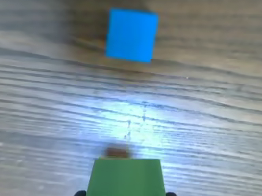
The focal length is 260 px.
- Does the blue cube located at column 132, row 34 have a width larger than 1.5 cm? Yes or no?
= Yes.
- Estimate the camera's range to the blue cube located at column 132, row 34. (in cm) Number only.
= 14.4
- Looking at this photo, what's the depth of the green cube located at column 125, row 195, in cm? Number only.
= 8.5
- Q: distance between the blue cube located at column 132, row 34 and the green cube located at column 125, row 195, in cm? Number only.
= 9.5
